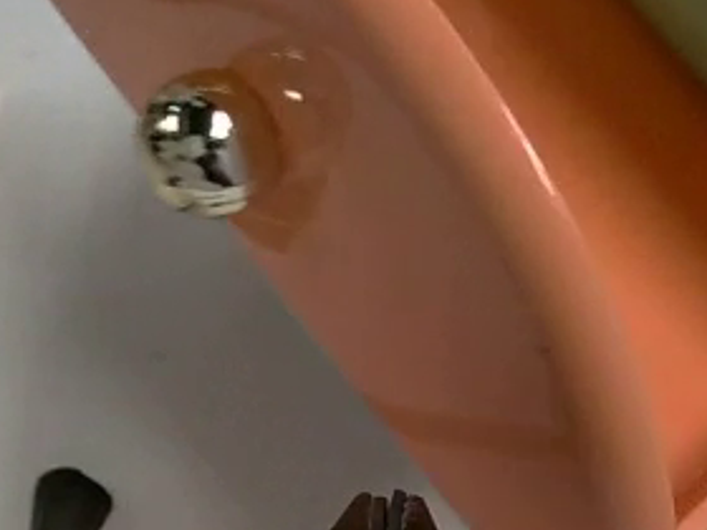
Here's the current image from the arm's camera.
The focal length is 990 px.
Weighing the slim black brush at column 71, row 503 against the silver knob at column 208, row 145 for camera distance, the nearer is the silver knob.
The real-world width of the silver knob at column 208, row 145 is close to 2 centimeters.
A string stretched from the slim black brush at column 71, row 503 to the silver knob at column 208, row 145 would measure 21 centimeters.
